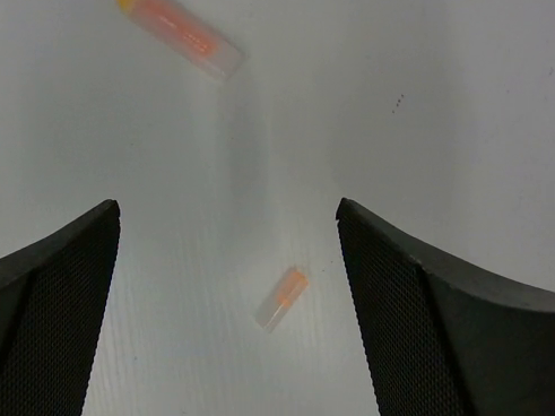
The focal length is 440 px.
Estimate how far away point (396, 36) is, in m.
0.29
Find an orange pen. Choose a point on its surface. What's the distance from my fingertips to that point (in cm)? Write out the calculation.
Where the fingertips would meet: at (226, 211), depth ≈ 14.9 cm
Orange pen: at (145, 3), depth ≈ 28.1 cm
Ahead = object depth - fingertip depth = 28.1 - 14.9 = 13.2 cm
Right of the fingertips ≈ -5.3 cm
Down from the fingertips ≈ -11.3 cm
Distance = √(ahead² + right² + down²) = √(13.2² + (-5.3)² + (-11.3)²) = 18.2 cm
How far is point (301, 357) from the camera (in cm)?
26.8
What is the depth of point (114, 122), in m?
0.28
